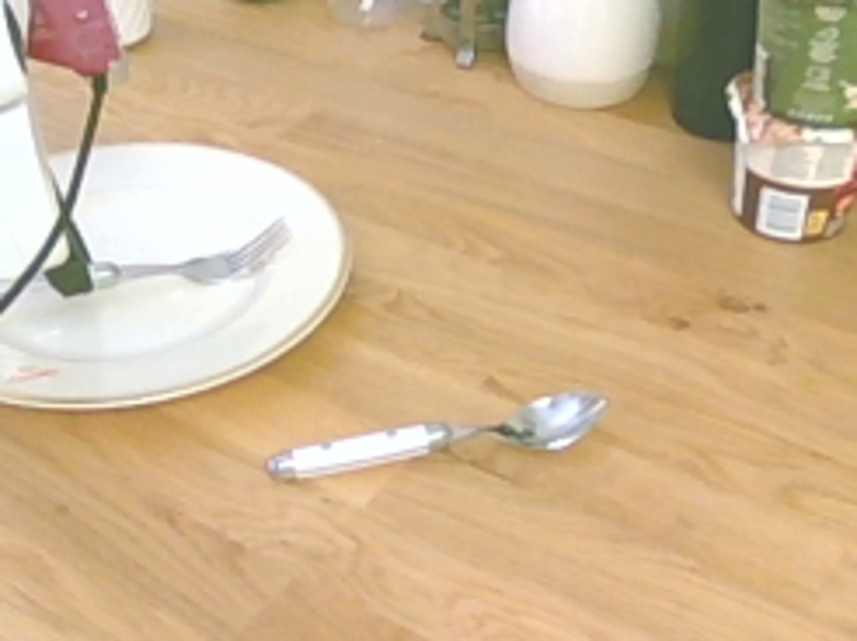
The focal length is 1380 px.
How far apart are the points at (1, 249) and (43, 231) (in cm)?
1.9
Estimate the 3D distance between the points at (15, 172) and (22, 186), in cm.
0.7
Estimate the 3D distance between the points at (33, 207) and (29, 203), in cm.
0.2
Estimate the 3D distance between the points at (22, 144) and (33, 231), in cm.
4.0
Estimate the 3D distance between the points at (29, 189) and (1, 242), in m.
0.028
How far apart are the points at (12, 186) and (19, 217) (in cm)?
1.5
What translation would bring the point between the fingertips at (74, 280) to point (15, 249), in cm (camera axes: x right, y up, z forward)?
1.0, 0.4, -15.0
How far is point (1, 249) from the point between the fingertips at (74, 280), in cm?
15.2
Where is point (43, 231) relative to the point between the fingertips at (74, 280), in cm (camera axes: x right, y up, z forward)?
2.2, 1.2, -15.2
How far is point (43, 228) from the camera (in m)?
0.587
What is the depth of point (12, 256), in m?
0.591
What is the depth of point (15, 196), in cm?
57.4
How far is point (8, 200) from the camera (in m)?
0.574
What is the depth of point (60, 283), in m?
0.725
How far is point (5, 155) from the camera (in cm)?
56.4
